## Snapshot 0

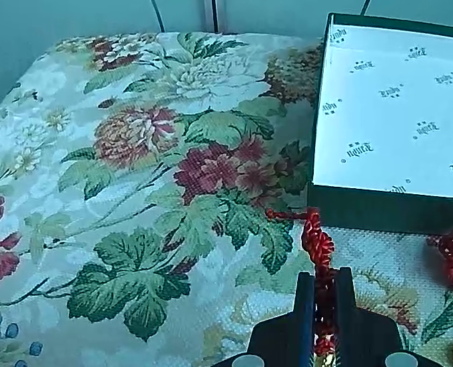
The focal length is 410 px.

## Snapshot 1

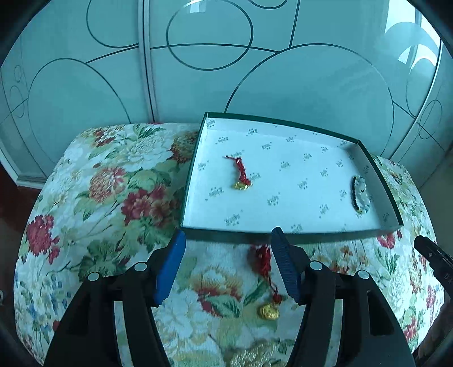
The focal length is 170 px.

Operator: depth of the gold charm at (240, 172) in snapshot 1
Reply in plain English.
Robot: Its depth is about 0.24 m.
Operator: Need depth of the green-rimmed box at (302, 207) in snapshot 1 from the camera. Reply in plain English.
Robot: It's roughly 0.22 m from the lens.
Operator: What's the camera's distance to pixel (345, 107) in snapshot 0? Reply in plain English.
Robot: Somewhere near 0.30 m.
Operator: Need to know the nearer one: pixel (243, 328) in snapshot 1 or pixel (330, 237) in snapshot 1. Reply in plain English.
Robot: Pixel (243, 328) in snapshot 1, I think.
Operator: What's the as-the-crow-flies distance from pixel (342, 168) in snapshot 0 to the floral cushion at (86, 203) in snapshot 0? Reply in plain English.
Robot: Somewhere around 0.17 m.
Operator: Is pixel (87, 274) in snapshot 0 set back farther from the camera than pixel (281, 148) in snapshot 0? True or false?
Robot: False
